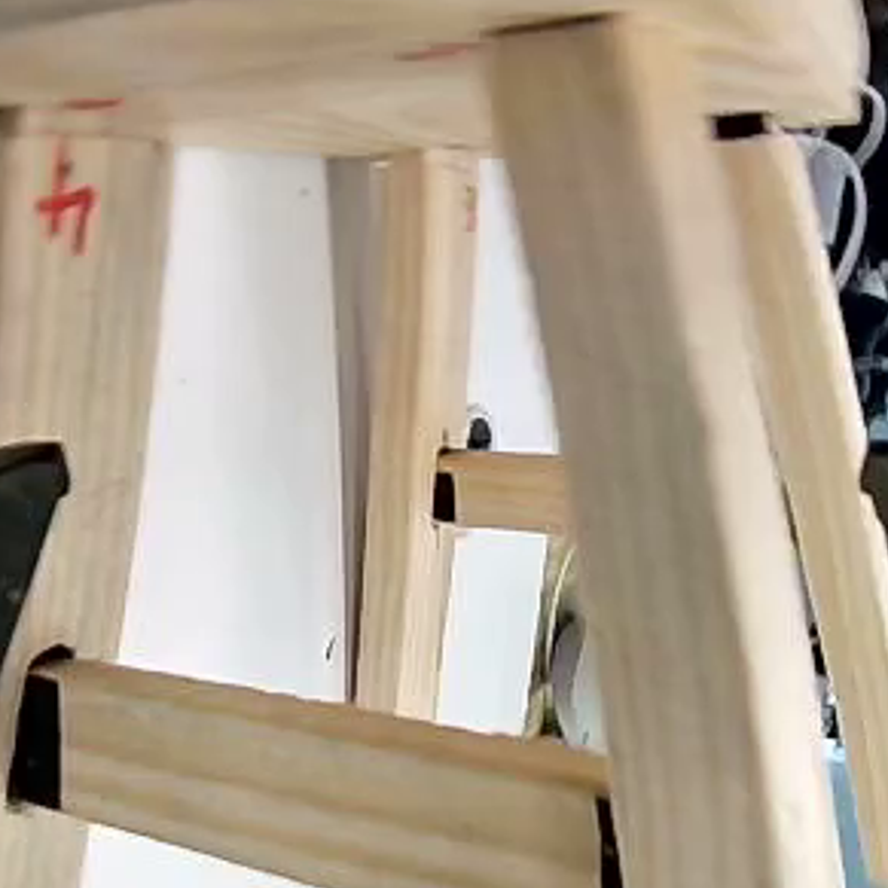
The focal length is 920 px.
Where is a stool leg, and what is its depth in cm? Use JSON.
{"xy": [721, 782], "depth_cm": 8.8}
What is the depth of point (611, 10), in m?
0.079
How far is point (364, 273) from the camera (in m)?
0.308
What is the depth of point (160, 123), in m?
0.143
